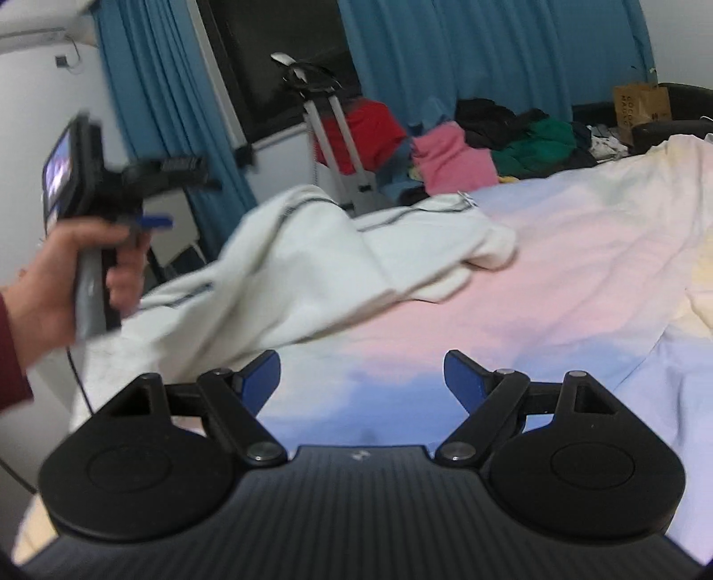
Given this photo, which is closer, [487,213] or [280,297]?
[280,297]

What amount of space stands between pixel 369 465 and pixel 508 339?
0.26 m

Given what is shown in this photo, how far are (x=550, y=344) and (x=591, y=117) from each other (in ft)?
4.76

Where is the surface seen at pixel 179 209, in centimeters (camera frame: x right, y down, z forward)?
(-83.1, -32.1, 131.3)

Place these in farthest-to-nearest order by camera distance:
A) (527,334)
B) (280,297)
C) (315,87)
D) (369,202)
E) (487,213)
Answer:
(369,202) > (315,87) > (487,213) > (280,297) > (527,334)

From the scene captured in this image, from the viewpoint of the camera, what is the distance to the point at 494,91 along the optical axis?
1.20m

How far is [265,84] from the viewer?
1530 millimetres

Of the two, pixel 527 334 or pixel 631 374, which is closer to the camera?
pixel 631 374

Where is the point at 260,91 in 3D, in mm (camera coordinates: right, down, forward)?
(-564, -1050, 1555)

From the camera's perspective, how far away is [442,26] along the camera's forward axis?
1.09 meters

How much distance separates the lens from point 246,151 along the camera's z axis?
1.64 metres

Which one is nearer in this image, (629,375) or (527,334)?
(629,375)

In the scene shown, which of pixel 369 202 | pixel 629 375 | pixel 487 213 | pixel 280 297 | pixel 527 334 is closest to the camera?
pixel 629 375

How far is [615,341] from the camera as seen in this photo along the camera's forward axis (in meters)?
0.23

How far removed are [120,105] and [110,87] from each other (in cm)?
17.3

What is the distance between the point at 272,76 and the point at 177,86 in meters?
0.57

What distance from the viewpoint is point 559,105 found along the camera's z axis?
113.6 cm

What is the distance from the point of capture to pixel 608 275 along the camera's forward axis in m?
0.29

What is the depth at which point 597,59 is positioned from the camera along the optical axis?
97.2 centimetres

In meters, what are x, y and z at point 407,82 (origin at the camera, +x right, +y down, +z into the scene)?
(0.196, -0.853, 1.235)

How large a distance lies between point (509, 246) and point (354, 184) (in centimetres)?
88.9

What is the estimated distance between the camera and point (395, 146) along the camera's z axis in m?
1.15

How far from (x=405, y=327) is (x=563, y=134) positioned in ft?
3.12
